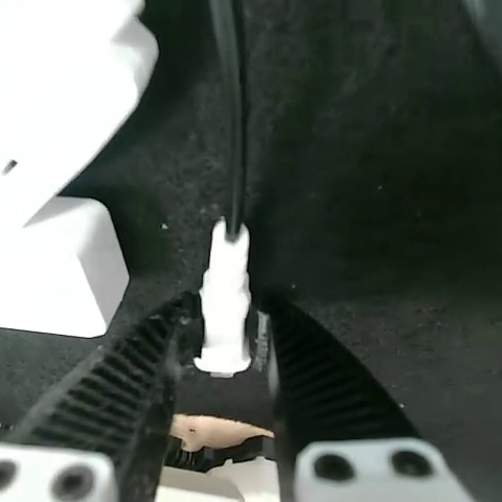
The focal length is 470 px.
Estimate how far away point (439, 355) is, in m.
0.138
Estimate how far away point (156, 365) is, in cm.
10.1
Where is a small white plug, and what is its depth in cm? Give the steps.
Location: (224, 298)
Endpoints: (200, 297), (251, 298)
Apparent size = sqrt((251 - 200)**2 + (298 - 297)**2) = 51 px
Actual size ~ 1.3 cm
Distance = focal length * actual size / apparent size = 470 * 1.3 / 51 = 12.0 cm
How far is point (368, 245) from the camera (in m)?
0.113
